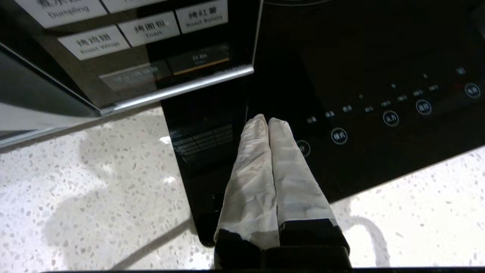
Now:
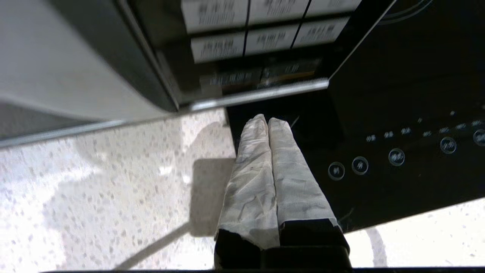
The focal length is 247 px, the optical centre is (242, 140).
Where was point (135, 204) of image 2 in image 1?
[76, 213]
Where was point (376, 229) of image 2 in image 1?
hidden
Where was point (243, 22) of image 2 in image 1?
[104, 12]
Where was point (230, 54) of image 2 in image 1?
[115, 48]
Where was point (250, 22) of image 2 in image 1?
[111, 11]
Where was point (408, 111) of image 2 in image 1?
[350, 89]
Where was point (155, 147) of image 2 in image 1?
[93, 154]
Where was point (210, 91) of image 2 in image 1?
[123, 90]
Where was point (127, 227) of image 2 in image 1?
[68, 237]
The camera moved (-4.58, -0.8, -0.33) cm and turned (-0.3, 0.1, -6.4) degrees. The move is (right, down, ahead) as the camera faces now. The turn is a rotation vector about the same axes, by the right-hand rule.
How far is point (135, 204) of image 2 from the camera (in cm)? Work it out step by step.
Match in image 1: (76, 213)
Lens distortion: small
Corrected for the turn = (76, 213) rotated by (0.3, -0.1, 6.4) degrees = (69, 193)
Disparity in x = 69 − 135 = -66 px
Pixels from centre = 69 − 242 = -173 px
Depth = (focal length × move right − pixels from centre × move ahead) / disparity = (247 × (-4.58) − (-173) × (-0.33)) / (-66) = (-1131.26 − 57.09) / (-66) = -1188.35 / (-66) = 18.0 cm
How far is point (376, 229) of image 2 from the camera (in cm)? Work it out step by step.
Match in image 1: hidden, so can't triangulate
Depth by eye ≈ 17.6 cm
